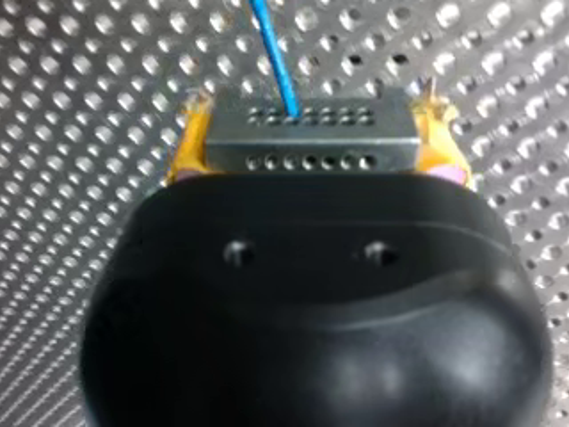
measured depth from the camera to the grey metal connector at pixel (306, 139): 0.117 m.
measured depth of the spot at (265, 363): 0.066 m.
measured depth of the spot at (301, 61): 0.249 m.
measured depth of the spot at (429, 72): 0.237 m.
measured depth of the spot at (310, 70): 0.251 m.
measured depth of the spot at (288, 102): 0.126 m.
